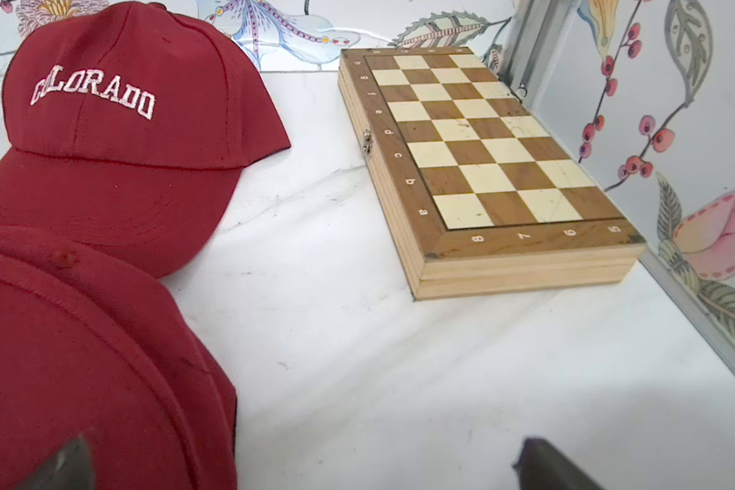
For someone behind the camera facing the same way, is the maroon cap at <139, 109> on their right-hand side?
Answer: no
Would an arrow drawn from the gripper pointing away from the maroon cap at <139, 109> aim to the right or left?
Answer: right
